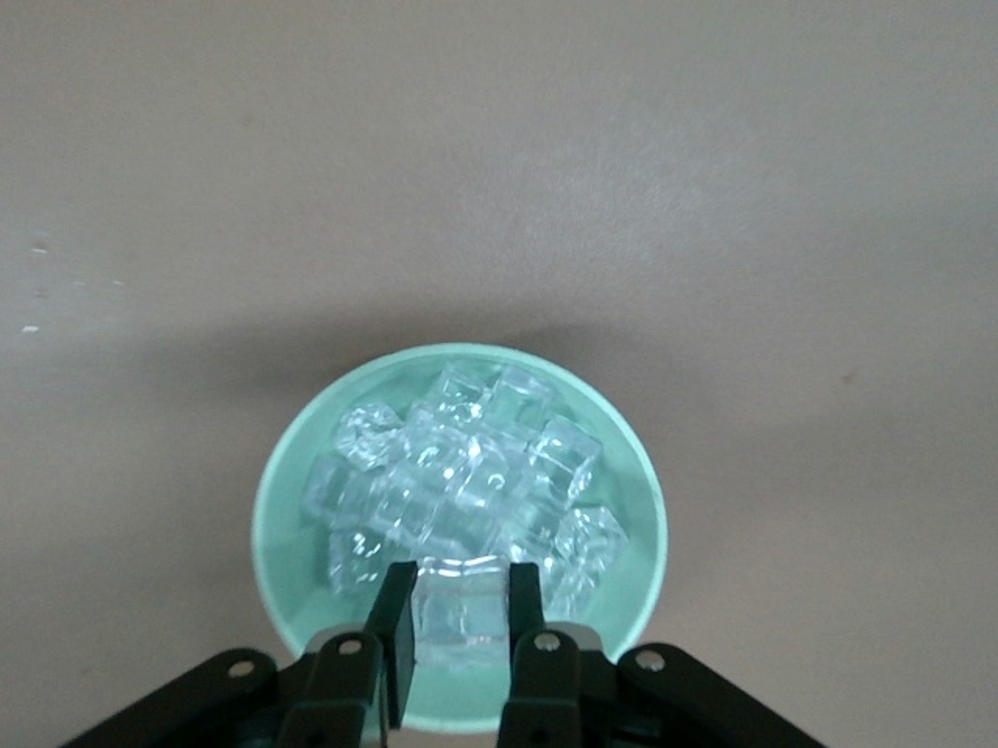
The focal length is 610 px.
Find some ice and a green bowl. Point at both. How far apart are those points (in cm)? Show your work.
Ice: pixel (459, 596), depth ~ 17.0 cm
Green bowl: pixel (448, 700), depth ~ 22.0 cm
Difference in the image plane ~ 5.7 cm
Depth difference = 22.0 - 17.0 = 5.0 cm
Straight-line distance = sqrt(difference in the image plane**2 + depth difference**2) = sqrt(5.7**2 + 5.0**2) = 7.6 cm
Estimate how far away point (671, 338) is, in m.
0.238
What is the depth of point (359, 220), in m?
0.229
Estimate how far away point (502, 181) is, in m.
0.227
